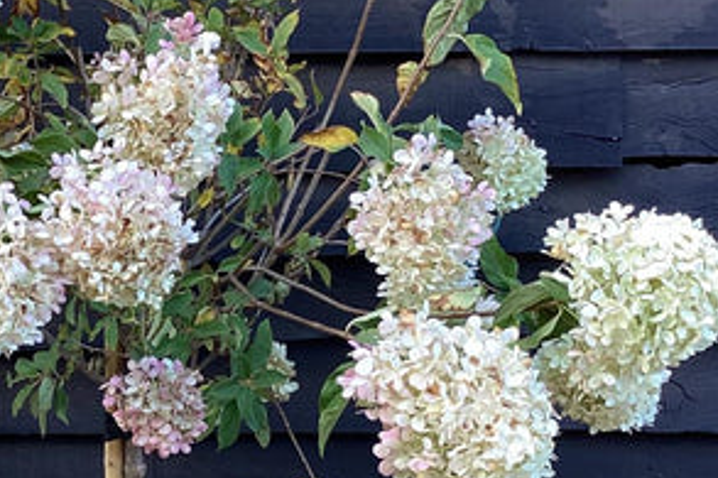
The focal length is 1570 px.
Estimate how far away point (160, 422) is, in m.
1.554
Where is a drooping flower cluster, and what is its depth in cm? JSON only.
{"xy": [633, 310], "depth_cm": 139.6}
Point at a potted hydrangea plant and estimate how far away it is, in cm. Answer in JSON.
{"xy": [172, 199], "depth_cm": 141.6}
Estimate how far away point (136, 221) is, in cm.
135.4
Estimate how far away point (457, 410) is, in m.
1.347
